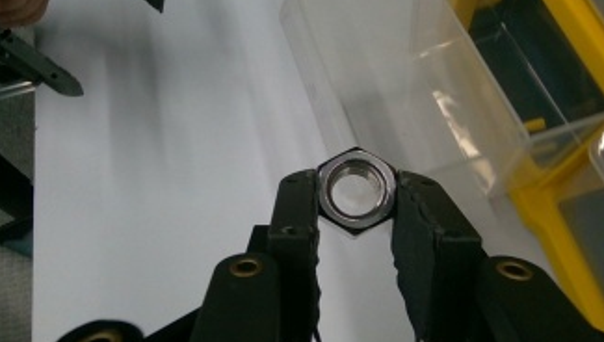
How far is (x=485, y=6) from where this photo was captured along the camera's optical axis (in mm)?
250

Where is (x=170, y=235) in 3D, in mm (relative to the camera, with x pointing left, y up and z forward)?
(89, -43, 275)

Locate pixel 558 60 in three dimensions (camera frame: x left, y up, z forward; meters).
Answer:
(-0.152, 0.066, 0.233)

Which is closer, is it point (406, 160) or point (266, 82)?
point (406, 160)

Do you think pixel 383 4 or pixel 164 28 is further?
pixel 164 28

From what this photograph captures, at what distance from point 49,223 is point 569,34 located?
0.33m

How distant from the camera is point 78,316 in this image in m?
0.26

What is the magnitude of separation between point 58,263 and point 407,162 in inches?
9.67

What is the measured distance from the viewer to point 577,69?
223mm

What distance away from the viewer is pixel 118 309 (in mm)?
259

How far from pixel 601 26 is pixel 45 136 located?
36.0 centimetres

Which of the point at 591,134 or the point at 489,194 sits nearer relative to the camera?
the point at 591,134

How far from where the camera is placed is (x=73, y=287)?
26.8cm

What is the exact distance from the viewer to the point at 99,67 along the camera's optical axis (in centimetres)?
34.2

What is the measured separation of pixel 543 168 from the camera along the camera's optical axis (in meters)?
0.20

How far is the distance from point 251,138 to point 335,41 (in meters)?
0.10

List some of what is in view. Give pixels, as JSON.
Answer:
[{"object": "clear drawer", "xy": [406, 69]}, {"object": "steel hex nut", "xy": [355, 190]}]

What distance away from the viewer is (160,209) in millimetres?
284
